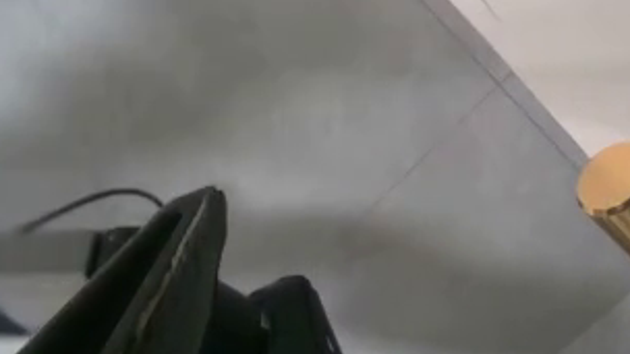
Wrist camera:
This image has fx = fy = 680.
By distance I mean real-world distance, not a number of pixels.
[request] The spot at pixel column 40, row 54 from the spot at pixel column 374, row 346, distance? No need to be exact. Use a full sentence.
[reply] From the spot at pixel column 40, row 54 to the spot at pixel column 374, row 346 it is 572 millimeters.
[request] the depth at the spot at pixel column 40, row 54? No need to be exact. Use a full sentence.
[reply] The distance from the camera to the spot at pixel column 40, row 54 is 728 millimeters.
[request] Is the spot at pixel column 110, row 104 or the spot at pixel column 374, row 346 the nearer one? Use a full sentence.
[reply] Of the spot at pixel column 110, row 104 and the spot at pixel column 374, row 346, the shallower in depth is the spot at pixel column 110, row 104.
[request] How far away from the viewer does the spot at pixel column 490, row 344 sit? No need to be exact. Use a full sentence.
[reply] In camera coordinates, the spot at pixel column 490, row 344 has a depth of 1003 millimeters.
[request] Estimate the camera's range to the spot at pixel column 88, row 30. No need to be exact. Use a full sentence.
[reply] Measured from the camera, the spot at pixel column 88, row 30 is 715 millimeters away.
